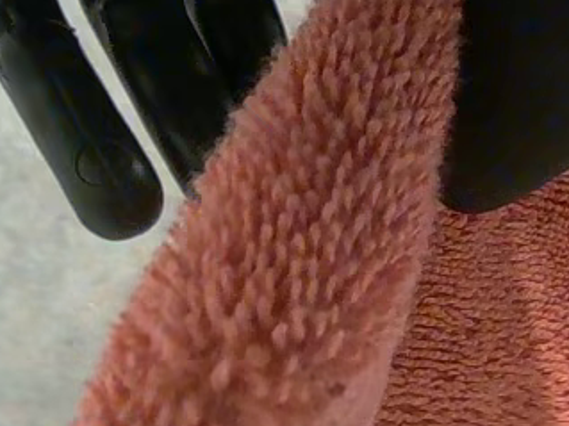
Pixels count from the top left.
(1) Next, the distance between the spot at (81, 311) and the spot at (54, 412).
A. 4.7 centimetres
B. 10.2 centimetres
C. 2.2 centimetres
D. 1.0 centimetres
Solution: B.
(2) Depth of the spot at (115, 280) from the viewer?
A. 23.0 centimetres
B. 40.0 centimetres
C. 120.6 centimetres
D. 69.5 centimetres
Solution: D.
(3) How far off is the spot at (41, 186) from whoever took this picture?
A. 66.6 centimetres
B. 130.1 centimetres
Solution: A.
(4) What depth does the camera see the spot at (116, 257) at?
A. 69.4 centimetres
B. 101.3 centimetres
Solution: A.
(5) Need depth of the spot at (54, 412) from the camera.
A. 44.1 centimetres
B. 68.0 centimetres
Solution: B.
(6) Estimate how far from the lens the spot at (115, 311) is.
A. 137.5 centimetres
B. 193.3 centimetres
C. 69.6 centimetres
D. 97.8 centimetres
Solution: C.
